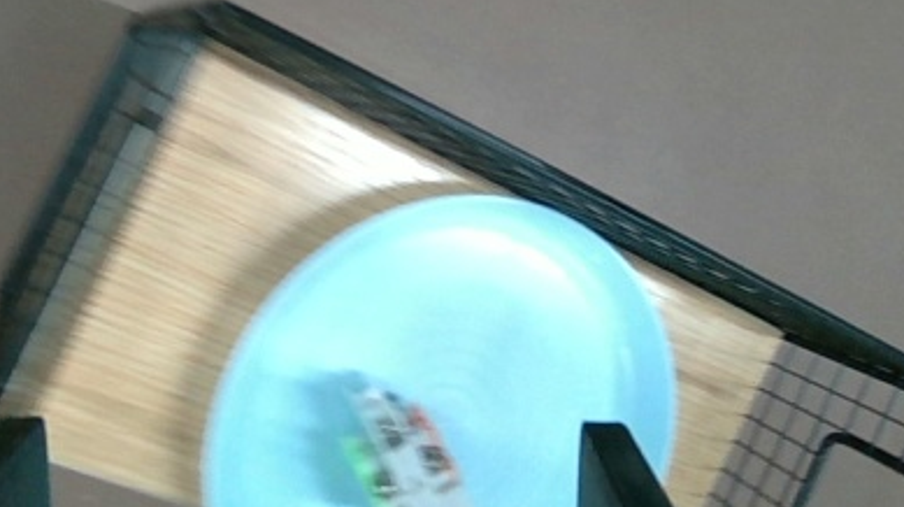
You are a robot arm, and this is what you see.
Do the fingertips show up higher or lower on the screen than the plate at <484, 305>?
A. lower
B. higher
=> A. lower
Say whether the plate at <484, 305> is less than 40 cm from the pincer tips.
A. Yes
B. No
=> A. Yes
